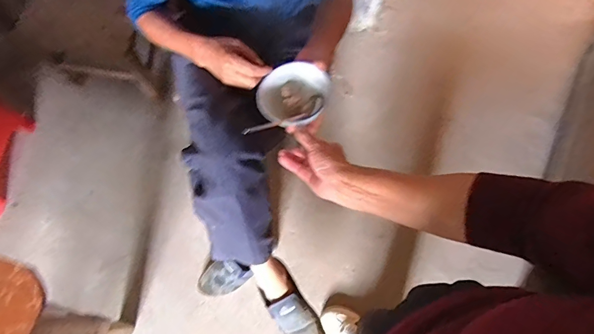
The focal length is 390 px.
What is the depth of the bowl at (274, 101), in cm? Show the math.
Edge pixels: (255, 94), (329, 94)
True span ≈ 12.1 cm
Span in the image = 329 - 255 = 74 px
Depth = focal length × true span / span in the image = 390 × 12.1 / 74 = 63.8 cm
